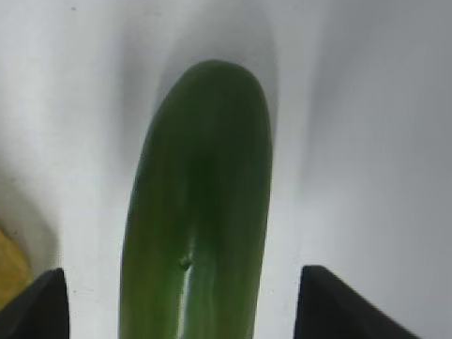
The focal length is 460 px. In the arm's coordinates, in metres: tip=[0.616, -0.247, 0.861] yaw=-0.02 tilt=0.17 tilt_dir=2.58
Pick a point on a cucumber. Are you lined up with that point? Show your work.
Cucumber: at (199, 239)
Spot straight below the gripper: (187, 273)
Error right in the image ≈ 0.003 m
Error up in the image ≈ 0.009 m
Image right, in the arm's axes = (cos(yaw), sin(yaw)) = (cos(-0.02), sin(-0.02)) = (1.000, -0.020)
Image up, in the arm's axes = (-sin(yaw), cos(yaw)) = (0.020, 1.000)
Move = error right · image right + error up · image up = 0.003 · (1.000, -0.020) + 0.009 · (0.020, 1.000) = (0.003, 0.009) m
Target = tip + move = (0.616, -0.247) + (0.003, 0.009) = (0.619, -0.238) m
Length of the move = √(0.003² + 0.009²) = 0.009 m
Lined up (within 0.02 m)? 0.009 < 0.02, so yes
